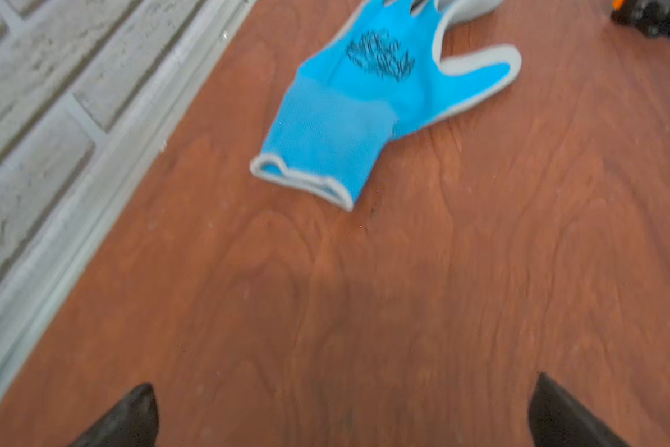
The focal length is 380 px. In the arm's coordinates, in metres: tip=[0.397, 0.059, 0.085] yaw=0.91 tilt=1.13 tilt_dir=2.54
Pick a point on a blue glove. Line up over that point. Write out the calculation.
Blue glove: pixel (364, 89)
Going straight down, the gripper lands at: (364, 431)
Error right in the picture ≈ 0.007 m
Error up in the picture ≈ 0.167 m
Picture right, in the arm's axes = (cos(yaw), sin(yaw)) = (cos(0.91), sin(0.91)) = (0.614, 0.790)
Picture up, in the arm's axes = (-sin(yaw), cos(yaw)) = (-0.790, 0.614)
Move = error right × picture right + error up × picture up = 0.007 × (0.614, 0.790) + 0.167 × (-0.790, 0.614) = (-0.128, 0.108) m
Goal = tip + move = (0.397, 0.059) + (-0.128, 0.108) = (0.269, 0.167) m
Length of the move = √((-0.128)² + 0.108²) = 0.167 m
Lined up before the move (within 0.02 m)? 0.167 ≥ 0.02, so no
